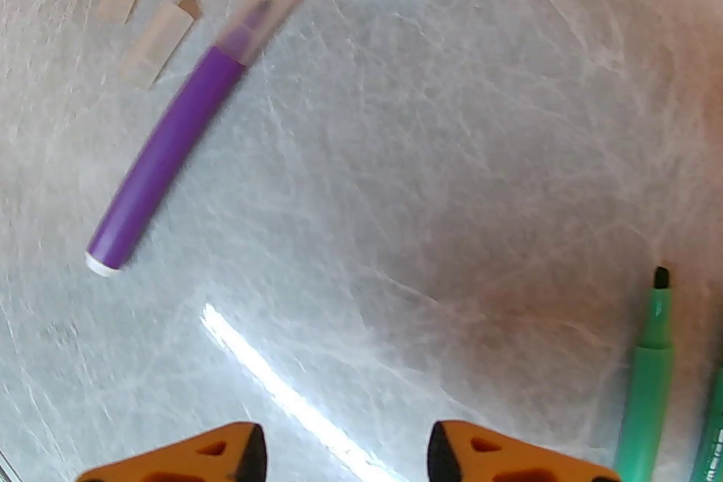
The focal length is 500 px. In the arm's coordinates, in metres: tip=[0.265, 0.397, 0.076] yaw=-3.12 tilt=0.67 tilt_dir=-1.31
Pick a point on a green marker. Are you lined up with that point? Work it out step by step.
Green marker: pixel (650, 381)
Where the gripper would land if it went straight down: (382, 363)
Error right in the image ≈ 0.093 m
Error up in the image ≈ -0.011 m
Image right, in the arm's axes = (cos(yaw), sin(yaw)) = (cos(-3.12), sin(-3.12)) = (-1.000, -0.022)
Image up, in the arm's axes = (-sin(yaw), cos(yaw)) = (0.022, -1.000)
Move = error right × image right + error up × image up = 0.093 × (-1.000, -0.022) + (-0.011) × (0.022, -1.000) = (-0.093, 0.009) m
Goal = tip + move = (0.265, 0.397) + (-0.093, 0.009) = (0.172, 0.406) m
Distance to move = √((-0.093)² + 0.009²) = 0.093 m
Lined up (within 0.02 m)? 0.093 ≥ 0.02, so no
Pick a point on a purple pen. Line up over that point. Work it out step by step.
Purple pen: pixel (245, 34)
Where the gripper would land if it went straight down: (382, 363)
Error right in the image ≈ -0.050 m
Error up in the image ≈ 0.123 m
Image right, in the arm's axes = (cos(yaw), sin(yaw)) = (cos(-3.12), sin(-3.12)) = (-1.000, -0.022)
Image up, in the arm's axes = (-sin(yaw), cos(yaw)) = (0.022, -1.000)
Move = error right × image right + error up × image up = -0.050 × (-1.000, -0.022) + 0.123 × (0.022, -1.000) = (0.053, -0.122) m
Goal = tip + move = (0.265, 0.397) + (0.053, -0.122) = (0.318, 0.275) m
Distance to move = √(0.053² + (-0.122)²) = 0.133 m
Lined up to begin with (within 0.02 m)? 0.133 ≥ 0.02, so no
